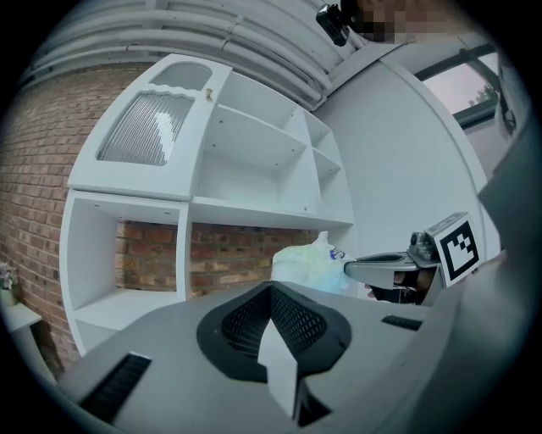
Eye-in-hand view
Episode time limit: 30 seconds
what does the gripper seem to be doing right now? Handling a pale, bag-like item near the shelves
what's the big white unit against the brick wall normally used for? Storing or displaying things
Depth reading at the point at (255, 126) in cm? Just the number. 39.1
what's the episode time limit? 30 seconds
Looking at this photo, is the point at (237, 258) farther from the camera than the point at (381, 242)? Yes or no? No.
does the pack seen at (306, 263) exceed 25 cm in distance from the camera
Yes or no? No.
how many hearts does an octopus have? Three
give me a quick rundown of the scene A fisheye view looks past a grey gripper toward a white shelving unit with a ribbed-glass door, set against a brick wall. A pale, bag-like item is by the gripper, and a black-and-white square marker is on the right. The shelves look mostly empty, and there's a window at the upper right.
